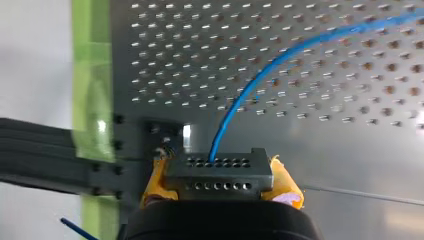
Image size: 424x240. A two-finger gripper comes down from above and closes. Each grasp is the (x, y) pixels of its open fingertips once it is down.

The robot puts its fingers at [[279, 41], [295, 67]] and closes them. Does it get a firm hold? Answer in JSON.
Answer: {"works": true}

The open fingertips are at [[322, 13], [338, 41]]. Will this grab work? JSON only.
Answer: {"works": false, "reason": "slips"}

